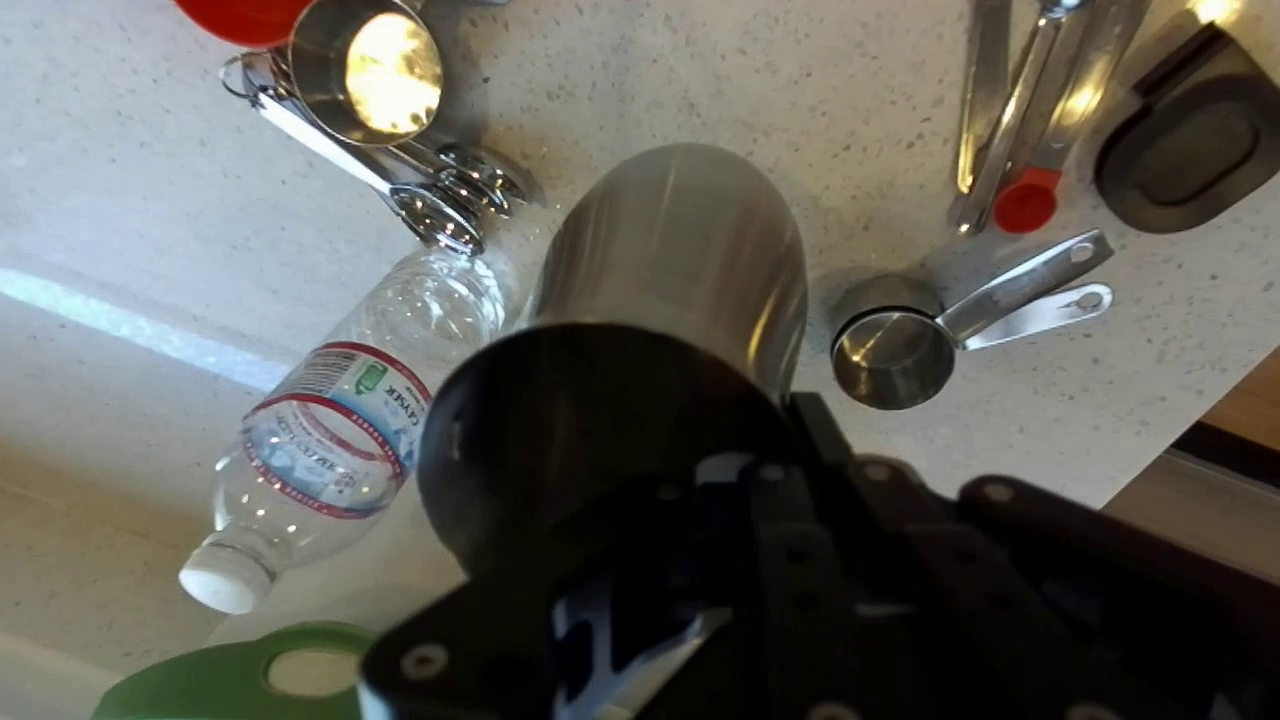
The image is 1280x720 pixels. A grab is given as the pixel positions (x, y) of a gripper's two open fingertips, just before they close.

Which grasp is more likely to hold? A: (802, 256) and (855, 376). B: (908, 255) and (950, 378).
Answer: B

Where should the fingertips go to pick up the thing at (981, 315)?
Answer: [[938, 244], [986, 350]]

